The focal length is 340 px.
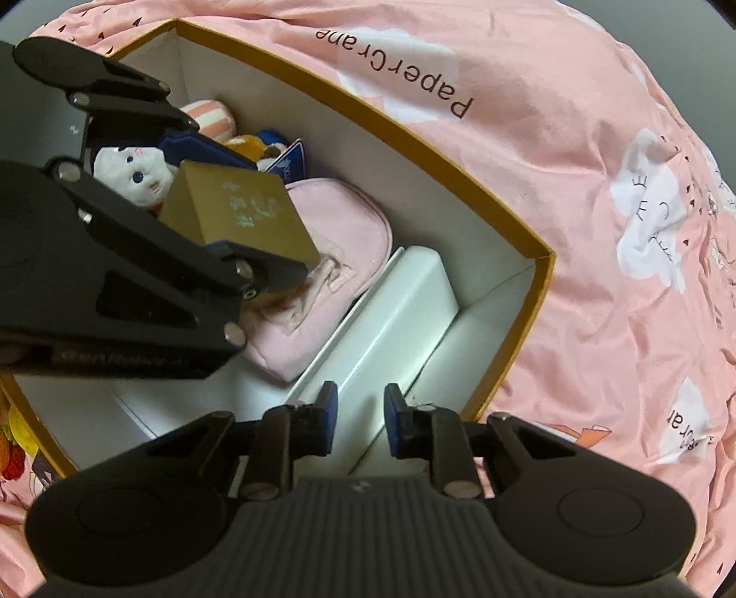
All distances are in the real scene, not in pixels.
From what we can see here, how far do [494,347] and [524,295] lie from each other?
3.1 centimetres

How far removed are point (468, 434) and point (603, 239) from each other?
262 mm

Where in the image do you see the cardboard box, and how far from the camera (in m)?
(414, 142), 0.149 m

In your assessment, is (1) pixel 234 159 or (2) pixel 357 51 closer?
(1) pixel 234 159

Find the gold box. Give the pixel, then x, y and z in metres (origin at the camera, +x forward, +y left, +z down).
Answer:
[234,212], at (0.130, 0.052, -0.040)

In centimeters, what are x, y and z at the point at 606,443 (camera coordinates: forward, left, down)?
(21.4, -20.1, 11.0)

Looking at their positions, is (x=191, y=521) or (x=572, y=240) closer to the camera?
(x=191, y=521)

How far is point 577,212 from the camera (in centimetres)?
23.8

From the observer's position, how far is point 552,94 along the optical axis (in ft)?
0.73

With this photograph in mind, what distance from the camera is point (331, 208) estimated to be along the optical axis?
0.20m

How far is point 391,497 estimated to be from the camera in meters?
0.05

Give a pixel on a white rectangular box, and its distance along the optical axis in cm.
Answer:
(391, 317), 19.7 cm

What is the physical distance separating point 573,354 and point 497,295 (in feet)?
0.35

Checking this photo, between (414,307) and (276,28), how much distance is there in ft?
1.10

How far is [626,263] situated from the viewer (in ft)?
0.93

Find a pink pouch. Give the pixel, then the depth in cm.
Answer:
[340, 229], 19.3 cm

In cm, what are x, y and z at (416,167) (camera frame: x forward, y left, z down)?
(16.1, -2.7, -7.1)

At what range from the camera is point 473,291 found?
0.21m

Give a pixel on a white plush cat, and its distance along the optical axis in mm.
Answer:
(134, 172), 169 mm

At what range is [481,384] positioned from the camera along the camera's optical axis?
0.14 m

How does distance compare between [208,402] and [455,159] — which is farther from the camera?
[455,159]

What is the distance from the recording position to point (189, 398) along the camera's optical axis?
0.654ft
